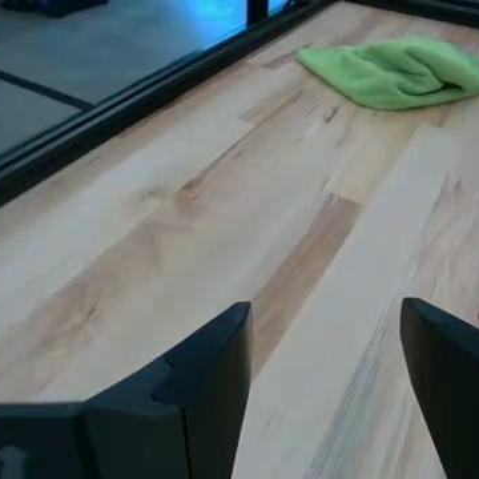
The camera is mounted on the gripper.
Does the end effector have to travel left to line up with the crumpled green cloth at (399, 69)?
No
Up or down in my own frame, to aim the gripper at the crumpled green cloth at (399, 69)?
Up
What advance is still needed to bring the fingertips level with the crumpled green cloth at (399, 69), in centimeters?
36.4 cm
